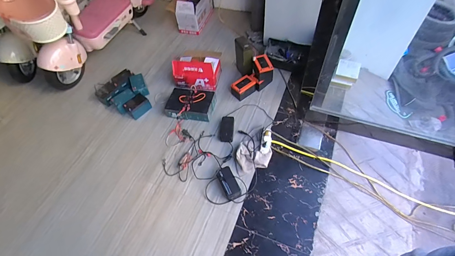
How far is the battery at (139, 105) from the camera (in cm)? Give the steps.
Opposite edges: (128, 113), (147, 98)
Actual size ≈ 16.8 cm
Size in the image = √((147 − 128)² + (113 − 98)²) = 24 px
Focal length ≈ 250 px
Depth = focal length × actual size ÷ size in the image = 250 × 16.8 ÷ 24 = 175.0 cm
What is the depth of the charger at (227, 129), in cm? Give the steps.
Opposite edges: (227, 116), (225, 142)
Actual size ≈ 16.3 cm
Size in the image = √((227 − 225)² + (142 − 116)²) = 26 px
Depth = focal length × actual size ÷ size in the image = 250 × 16.3 ÷ 26 = 156.7 cm
